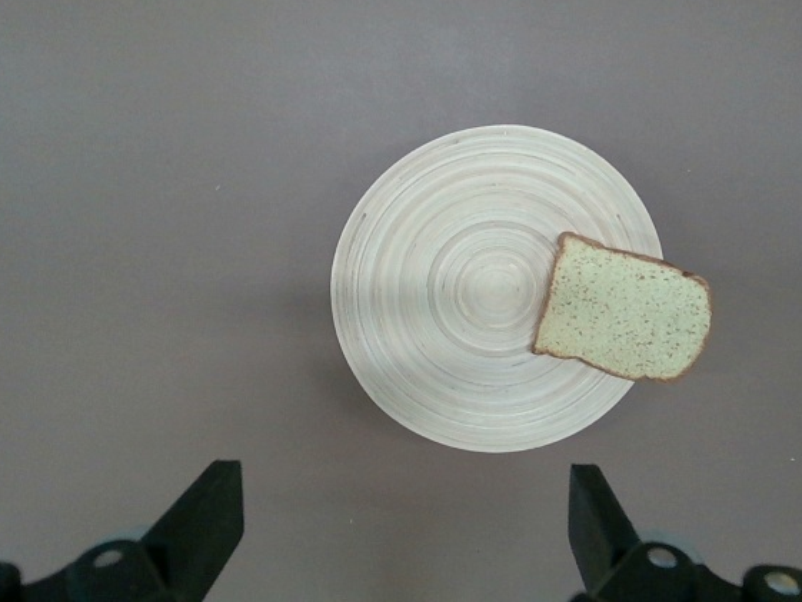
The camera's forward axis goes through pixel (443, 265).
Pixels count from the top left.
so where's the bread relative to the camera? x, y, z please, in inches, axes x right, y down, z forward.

[6.3, 1.6, 19.2]

